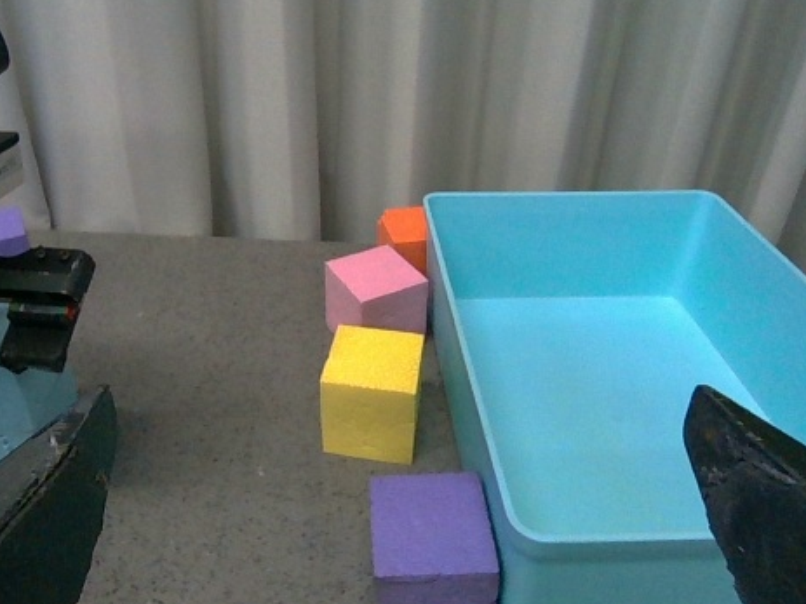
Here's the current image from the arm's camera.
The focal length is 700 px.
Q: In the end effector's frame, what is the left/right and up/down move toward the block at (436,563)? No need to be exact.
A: right 4 cm, down 22 cm
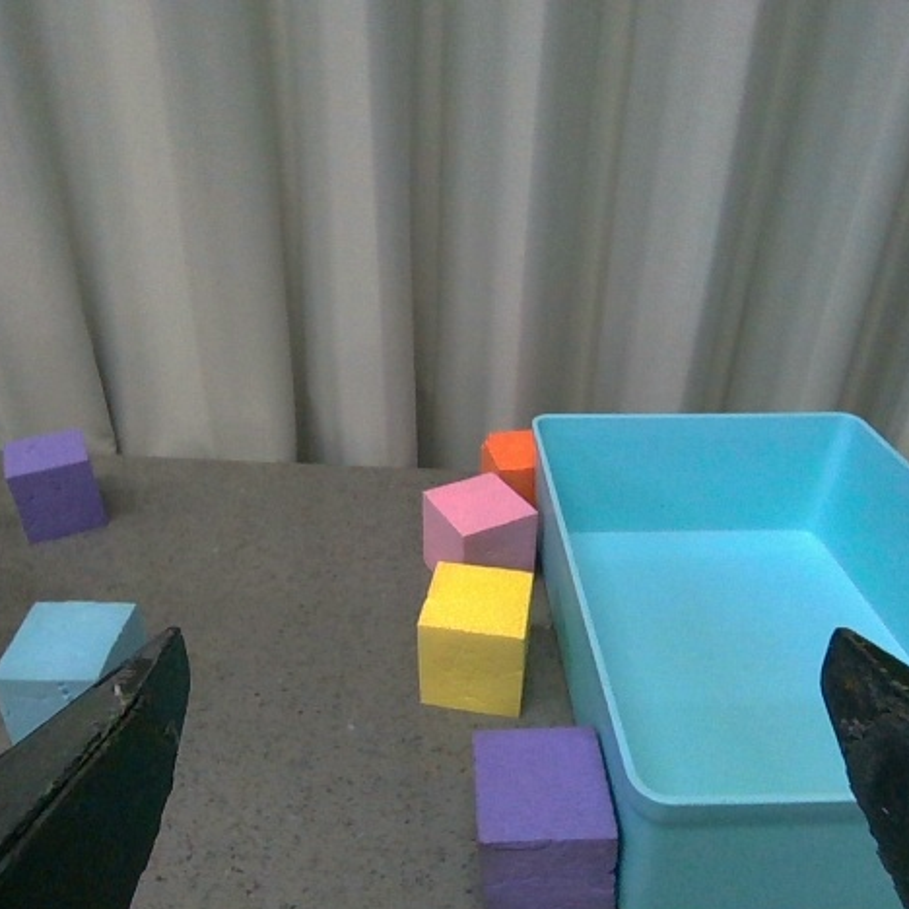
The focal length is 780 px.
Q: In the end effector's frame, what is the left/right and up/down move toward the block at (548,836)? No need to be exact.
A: right 4 cm, down 22 cm
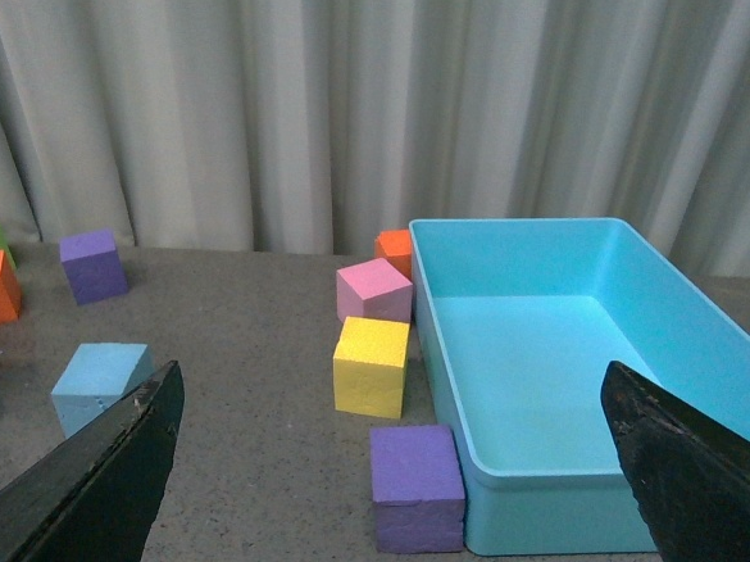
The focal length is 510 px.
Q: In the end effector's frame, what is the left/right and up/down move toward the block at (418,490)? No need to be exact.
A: right 4 cm, down 22 cm
